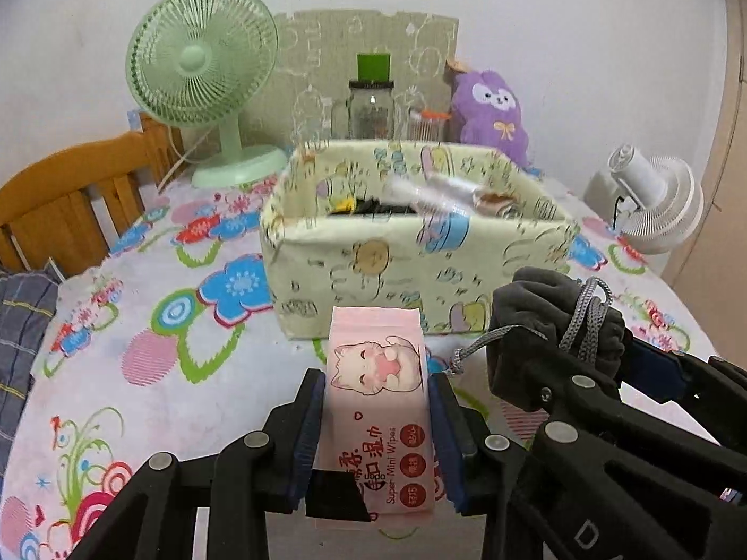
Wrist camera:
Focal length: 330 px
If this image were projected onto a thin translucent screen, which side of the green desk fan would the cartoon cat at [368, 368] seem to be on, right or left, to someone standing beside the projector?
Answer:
right
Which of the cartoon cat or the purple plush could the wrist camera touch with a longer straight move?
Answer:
the purple plush
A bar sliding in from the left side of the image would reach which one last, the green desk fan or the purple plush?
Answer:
the purple plush
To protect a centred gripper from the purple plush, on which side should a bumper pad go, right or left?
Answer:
right
